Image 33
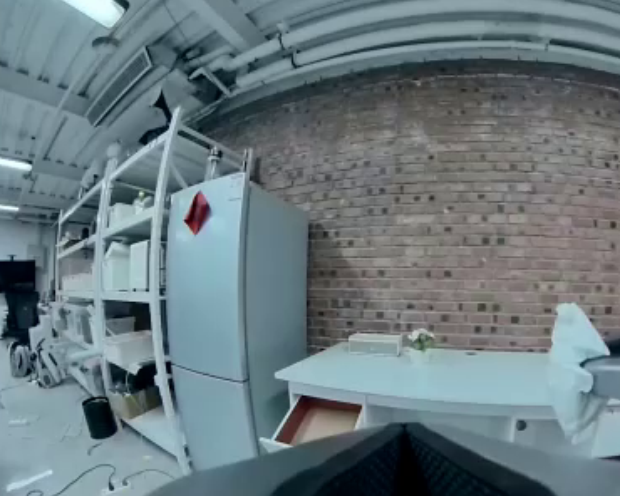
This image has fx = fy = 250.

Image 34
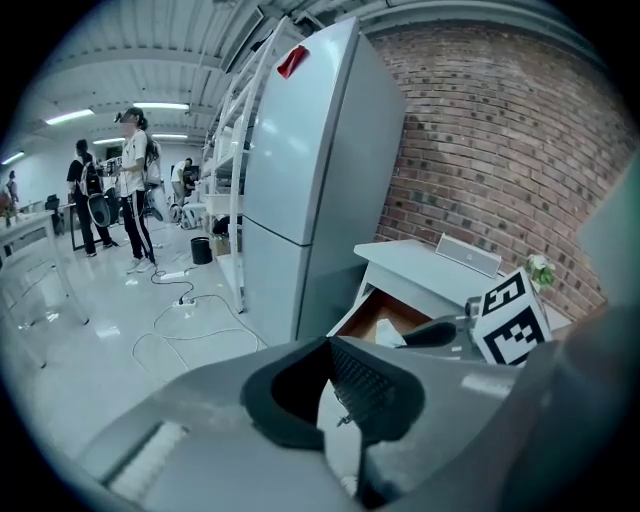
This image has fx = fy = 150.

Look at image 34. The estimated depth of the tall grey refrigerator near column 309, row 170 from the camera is 0.366m.
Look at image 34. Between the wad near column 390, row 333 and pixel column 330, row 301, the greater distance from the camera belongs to pixel column 330, row 301.
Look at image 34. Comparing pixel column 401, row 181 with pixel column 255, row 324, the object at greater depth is pixel column 255, row 324.
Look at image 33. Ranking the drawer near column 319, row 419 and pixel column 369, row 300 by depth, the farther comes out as pixel column 369, row 300.
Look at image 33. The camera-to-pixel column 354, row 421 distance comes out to 0.851m.
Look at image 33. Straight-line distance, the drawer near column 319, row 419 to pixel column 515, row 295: 1.095m.
